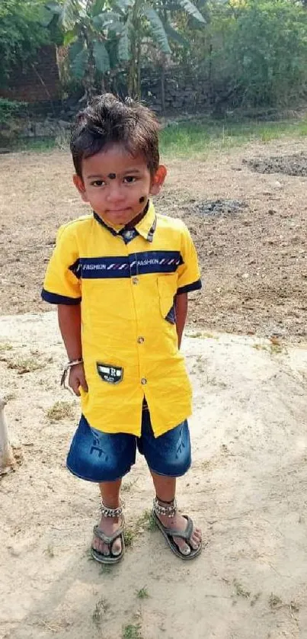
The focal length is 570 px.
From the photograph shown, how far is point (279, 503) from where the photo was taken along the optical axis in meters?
2.18

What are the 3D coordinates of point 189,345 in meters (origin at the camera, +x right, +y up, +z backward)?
(0.21, -0.15, -3.35)

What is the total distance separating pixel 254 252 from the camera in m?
5.07

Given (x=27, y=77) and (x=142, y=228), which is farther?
(x=27, y=77)

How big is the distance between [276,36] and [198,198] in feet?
32.4

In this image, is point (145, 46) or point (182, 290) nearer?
point (182, 290)

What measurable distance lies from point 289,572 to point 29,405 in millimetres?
1494

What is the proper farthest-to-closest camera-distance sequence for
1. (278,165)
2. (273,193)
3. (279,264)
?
(278,165), (273,193), (279,264)

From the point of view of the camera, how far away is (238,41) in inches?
589

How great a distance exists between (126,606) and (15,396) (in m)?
1.38

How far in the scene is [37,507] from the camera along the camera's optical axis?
2.19 metres

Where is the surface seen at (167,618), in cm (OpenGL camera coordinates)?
(4, -91, -174)

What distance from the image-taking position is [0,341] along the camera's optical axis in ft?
11.5

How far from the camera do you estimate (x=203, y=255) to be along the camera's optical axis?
5098 mm

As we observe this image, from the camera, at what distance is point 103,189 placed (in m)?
1.49

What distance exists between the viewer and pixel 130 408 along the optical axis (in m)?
1.66

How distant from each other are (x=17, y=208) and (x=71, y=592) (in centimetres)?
597

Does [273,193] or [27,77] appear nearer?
[273,193]

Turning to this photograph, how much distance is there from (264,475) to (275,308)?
71.7 inches

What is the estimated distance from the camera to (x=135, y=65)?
14.8m

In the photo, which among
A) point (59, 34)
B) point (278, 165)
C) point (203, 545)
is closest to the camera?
point (203, 545)

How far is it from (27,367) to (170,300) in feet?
5.61

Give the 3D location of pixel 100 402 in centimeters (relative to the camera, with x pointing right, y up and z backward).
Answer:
(-16, -24, -168)
